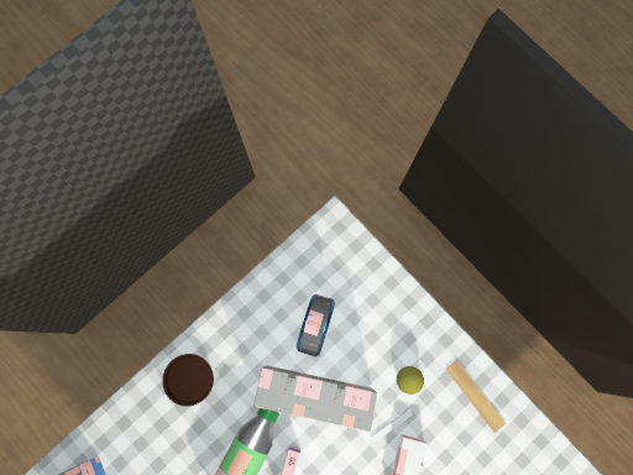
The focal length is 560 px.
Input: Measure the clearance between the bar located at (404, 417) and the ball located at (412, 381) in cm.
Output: 2.5 cm
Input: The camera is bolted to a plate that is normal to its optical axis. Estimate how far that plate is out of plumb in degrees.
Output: 79 degrees
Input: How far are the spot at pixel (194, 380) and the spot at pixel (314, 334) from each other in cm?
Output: 20.4 cm
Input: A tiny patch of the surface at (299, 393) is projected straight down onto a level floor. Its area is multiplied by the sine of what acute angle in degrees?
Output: 90 degrees
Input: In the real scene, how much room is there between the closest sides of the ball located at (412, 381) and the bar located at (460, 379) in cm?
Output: 4.1 cm
